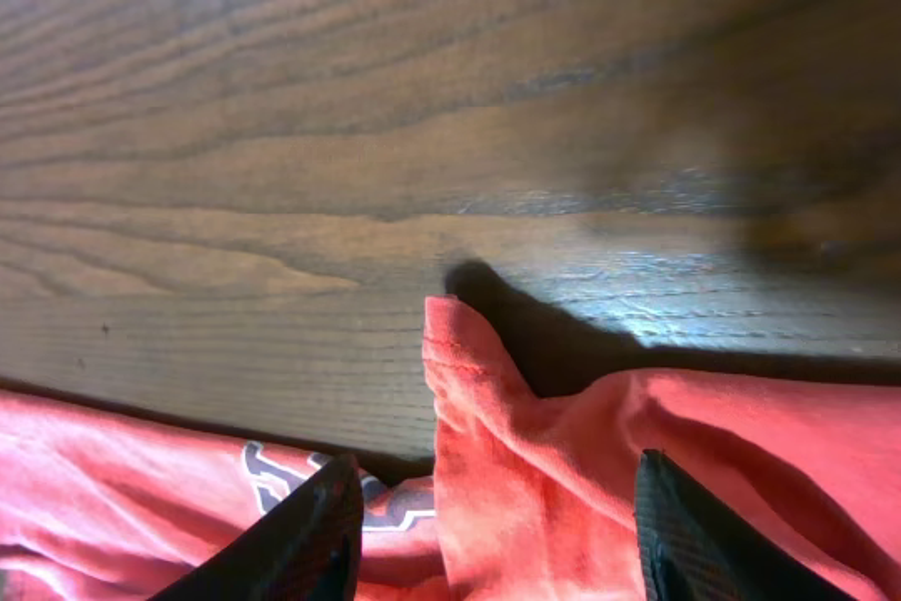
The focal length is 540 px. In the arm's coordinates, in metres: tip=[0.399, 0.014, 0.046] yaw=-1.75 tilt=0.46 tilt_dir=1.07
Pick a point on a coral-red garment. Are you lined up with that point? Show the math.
Coral-red garment: pixel (876, 476)
Going straight down, the gripper lands at: (585, 379)
Gap right in the image: about 0.065 m
Gap up in the image: about -0.007 m
Image right, in the arm's axes = (cos(yaw), sin(yaw)) = (cos(-1.75), sin(-1.75)) = (-0.178, -0.984)
Image up, in the arm's axes = (-sin(yaw), cos(yaw)) = (0.984, -0.178)
Move = gap right * image right + gap up * image up = 0.065 * (-0.178, -0.984) + (-0.007) * (0.984, -0.178) = (-0.018, -0.063) m
Goal = tip + move = (0.399, 0.014) + (-0.018, -0.063) = (0.381, -0.049) m
Length of the move = sqrt((-0.018)^2 + (-0.063)^2) = 0.066 m
Lined up (within 0.02 m)? 0.066 >= 0.02, so no
